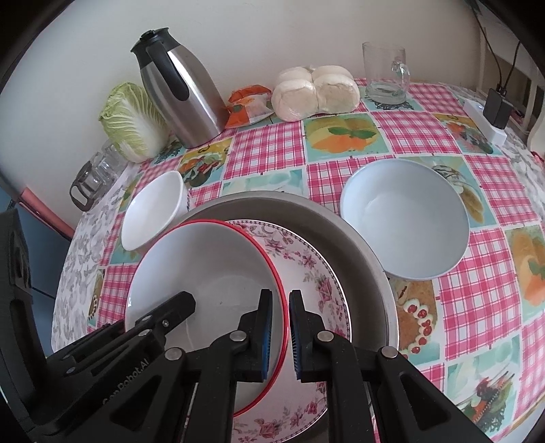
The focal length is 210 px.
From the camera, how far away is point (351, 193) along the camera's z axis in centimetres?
16.2

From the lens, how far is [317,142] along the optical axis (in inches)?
10.70

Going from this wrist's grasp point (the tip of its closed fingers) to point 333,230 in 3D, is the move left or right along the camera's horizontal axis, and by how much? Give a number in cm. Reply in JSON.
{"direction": "right", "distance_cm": 3.8}

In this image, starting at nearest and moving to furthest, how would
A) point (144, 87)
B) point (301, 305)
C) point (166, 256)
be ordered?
point (301, 305), point (166, 256), point (144, 87)

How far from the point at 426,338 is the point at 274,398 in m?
0.14

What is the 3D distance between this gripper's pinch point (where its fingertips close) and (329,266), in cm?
3.8

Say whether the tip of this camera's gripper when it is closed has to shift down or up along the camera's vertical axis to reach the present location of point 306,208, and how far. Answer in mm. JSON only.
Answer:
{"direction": "up", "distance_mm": 60}

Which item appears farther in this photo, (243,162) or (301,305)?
(243,162)

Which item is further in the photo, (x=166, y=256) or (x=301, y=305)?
(x=166, y=256)

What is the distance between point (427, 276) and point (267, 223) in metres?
0.12

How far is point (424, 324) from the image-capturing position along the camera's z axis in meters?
0.14

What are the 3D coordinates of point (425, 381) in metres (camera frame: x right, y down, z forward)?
(0.052, 0.049, 0.046)

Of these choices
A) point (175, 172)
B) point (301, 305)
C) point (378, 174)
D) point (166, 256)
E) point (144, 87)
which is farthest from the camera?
point (144, 87)

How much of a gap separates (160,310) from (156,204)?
0.675 feet

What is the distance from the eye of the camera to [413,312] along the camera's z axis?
0.484 feet

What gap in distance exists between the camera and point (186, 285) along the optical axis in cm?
15.2

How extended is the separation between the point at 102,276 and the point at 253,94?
1.558ft

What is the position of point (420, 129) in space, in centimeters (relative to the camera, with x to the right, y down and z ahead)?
(22.2, -17.0, 23.2)

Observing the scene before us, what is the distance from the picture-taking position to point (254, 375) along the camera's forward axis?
0.06 m

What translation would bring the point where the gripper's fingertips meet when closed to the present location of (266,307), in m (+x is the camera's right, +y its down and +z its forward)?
(-0.006, -0.004, -0.031)

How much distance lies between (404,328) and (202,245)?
0.18m

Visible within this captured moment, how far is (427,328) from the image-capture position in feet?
0.45

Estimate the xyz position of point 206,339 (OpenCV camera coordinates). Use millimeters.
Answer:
(-53, 76, 142)

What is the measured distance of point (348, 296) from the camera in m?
0.12

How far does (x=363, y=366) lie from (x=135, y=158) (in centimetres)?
55.4

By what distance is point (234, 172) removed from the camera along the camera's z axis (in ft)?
0.95
